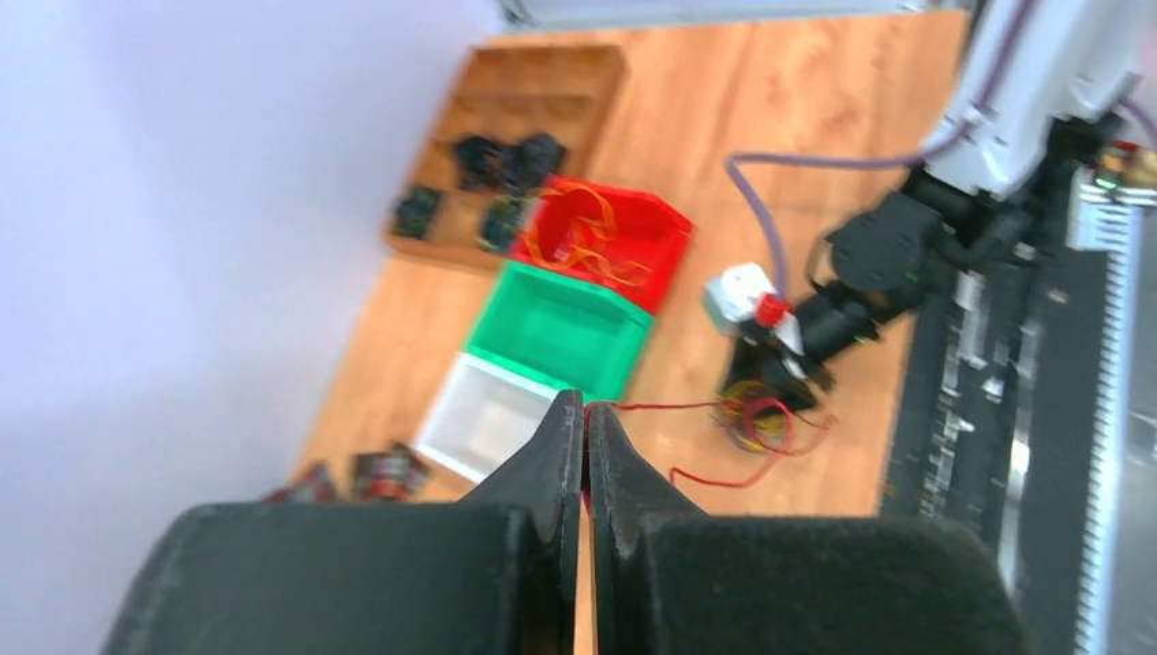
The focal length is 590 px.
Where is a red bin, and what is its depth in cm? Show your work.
Position in the image: (605, 235)
Edge pixels: (538, 209), (676, 264)
Apparent size = sqrt((676 - 538)^2 + (264 - 209)^2) = 149 px
True size: about 18.2 cm
Distance from the camera = focal length * true size / apparent size = 590 * 18.2 / 149 = 72.1 cm
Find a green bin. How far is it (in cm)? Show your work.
Position in the image: (560, 330)
Edge pixels: (488, 302), (637, 361)
Apparent size = sqrt((637 - 488)^2 + (361 - 302)^2) = 160 px
True size: about 18.7 cm
Distance from the camera = focal length * true size / apparent size = 590 * 18.7 / 160 = 69.0 cm
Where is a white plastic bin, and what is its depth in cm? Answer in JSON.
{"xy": [491, 403], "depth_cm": 72.6}
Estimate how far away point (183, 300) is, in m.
0.65
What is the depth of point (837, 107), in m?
0.71
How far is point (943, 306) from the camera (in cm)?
58.2
